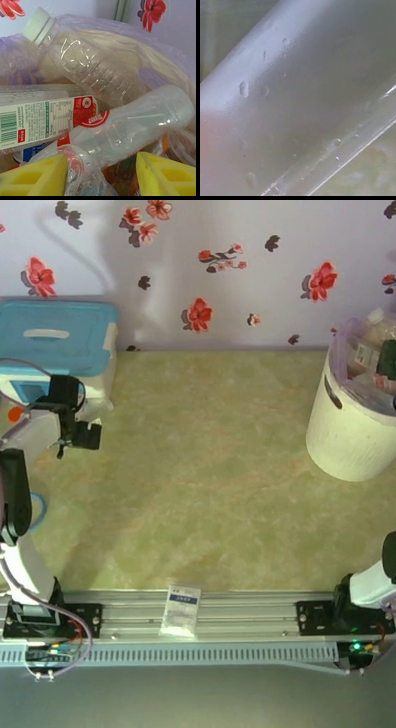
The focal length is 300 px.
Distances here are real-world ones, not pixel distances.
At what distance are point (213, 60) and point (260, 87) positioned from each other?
7.8cm

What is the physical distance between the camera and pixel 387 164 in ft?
0.451

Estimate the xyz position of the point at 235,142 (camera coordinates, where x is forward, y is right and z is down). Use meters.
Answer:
(0.105, -0.021, 0.015)

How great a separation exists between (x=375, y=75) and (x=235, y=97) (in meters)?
0.048

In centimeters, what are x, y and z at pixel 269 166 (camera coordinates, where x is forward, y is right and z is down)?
(10.0, -0.9, 2.3)

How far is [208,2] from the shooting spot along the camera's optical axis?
16.9cm

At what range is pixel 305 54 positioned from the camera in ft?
0.314

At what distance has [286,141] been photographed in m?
0.098

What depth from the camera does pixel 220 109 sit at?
0.351 feet

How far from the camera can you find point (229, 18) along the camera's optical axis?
165 mm

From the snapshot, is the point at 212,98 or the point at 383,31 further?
the point at 212,98

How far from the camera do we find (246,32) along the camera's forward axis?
16.2cm

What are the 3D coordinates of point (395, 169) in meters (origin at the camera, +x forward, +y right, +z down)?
(0.136, 0.046, 0.034)

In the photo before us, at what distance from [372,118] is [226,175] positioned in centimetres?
5.4

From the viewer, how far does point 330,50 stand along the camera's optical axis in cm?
9.3

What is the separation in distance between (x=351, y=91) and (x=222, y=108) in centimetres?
4.6

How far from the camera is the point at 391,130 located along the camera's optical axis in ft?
0.448

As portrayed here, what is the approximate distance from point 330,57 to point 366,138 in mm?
29
